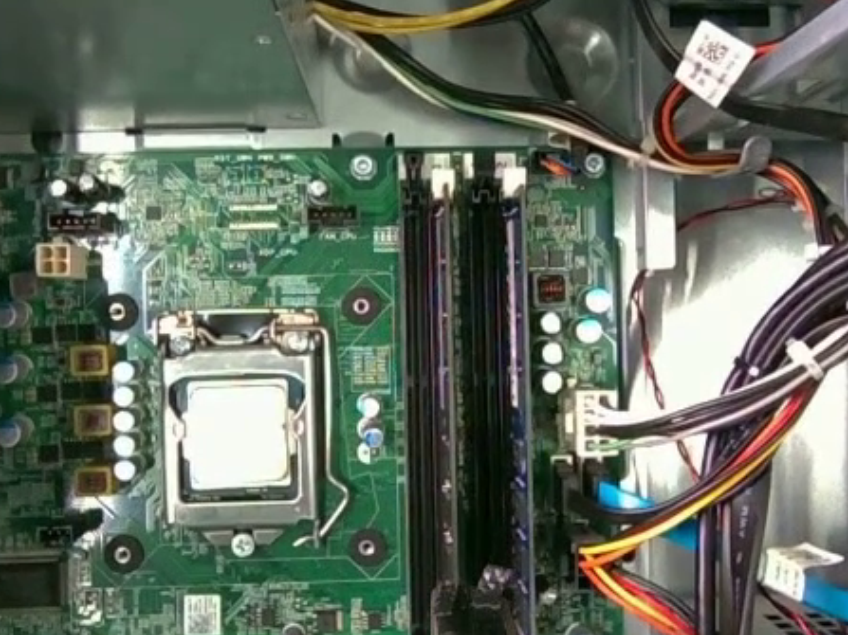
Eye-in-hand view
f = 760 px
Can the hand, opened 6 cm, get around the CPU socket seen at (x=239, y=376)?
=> Yes
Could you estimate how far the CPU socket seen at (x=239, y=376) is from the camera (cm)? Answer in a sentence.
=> The range from the camera to the CPU socket seen at (x=239, y=376) is 22.9 cm.
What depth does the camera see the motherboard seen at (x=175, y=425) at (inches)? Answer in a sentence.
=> Looking through the camera, the motherboard seen at (x=175, y=425) is about 8.9 in away.
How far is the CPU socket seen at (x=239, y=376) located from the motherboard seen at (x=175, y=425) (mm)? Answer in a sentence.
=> The CPU socket seen at (x=239, y=376) and the motherboard seen at (x=175, y=425) sit about 24 mm from each other.
